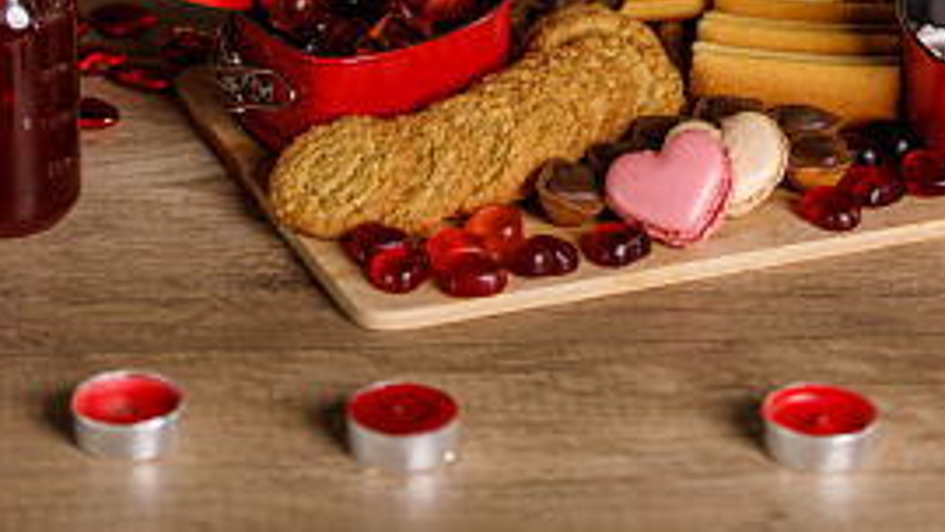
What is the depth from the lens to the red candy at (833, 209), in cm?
167.9
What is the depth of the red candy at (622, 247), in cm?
164.9
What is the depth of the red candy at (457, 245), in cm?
165.6
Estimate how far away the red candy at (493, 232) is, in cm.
166.7
